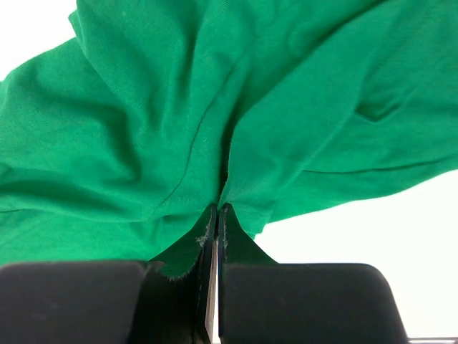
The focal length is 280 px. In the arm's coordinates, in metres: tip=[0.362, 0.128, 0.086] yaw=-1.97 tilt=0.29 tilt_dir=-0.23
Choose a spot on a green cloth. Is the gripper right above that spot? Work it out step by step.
Green cloth: at (279, 109)
Going straight down, the gripper lands at: (224, 175)
Error right in the image: about 0.031 m
Error up in the image: about 0.043 m
Image right, in the arm's axes = (cos(yaw), sin(yaw)) = (cos(-1.97), sin(-1.97)) = (-0.389, -0.921)
Image up, in the arm's axes = (-sin(yaw), cos(yaw)) = (0.921, -0.389)
Move = error right * image right + error up * image up = 0.031 * (-0.389, -0.921) + 0.043 * (0.921, -0.389) = (0.028, -0.045) m
New position = tip + move = (0.362, 0.128) + (0.028, -0.045) = (0.390, 0.083) m
Distance to move = sqrt(0.028^2 + (-0.045)^2) = 0.053 m
Lined up (within 0.02 m)? 0.053 >= 0.02, so no
